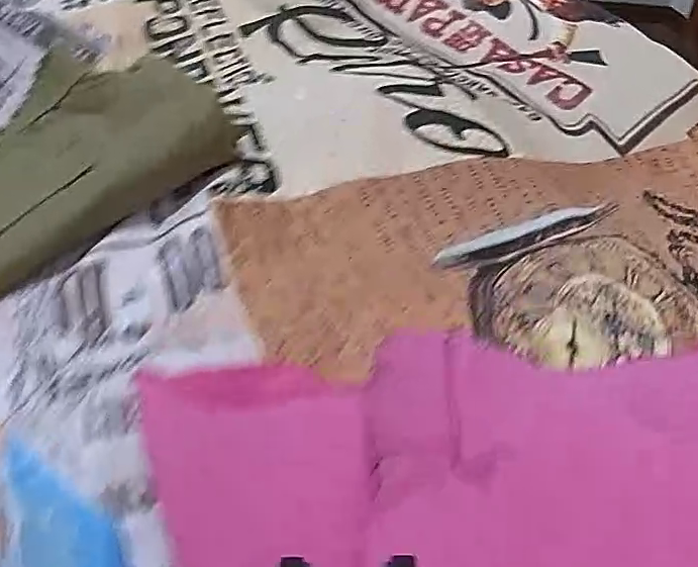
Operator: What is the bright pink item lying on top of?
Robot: It is lying on a surface covered in printed lettering and pictures.
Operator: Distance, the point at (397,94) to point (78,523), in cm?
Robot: 31.3cm
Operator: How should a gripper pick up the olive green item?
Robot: Pinch a raised fold or edge gently and lift it slowly, so that it doesn't drag anything beneath it.
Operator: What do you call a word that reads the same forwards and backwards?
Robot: A palindrome
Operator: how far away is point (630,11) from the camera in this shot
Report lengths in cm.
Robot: 200.2cm
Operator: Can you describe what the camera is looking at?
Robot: The camera looks down at a surface with a printed pattern of lettering and pictures in cream, brown and black. A bright pink item that looks like cloth fills much of the lower part, with an olive green item at the upper left and a bit of blue at the lower left. Two small dark tips show at the bottom edge.
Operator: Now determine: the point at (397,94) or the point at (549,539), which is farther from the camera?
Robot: the point at (397,94)
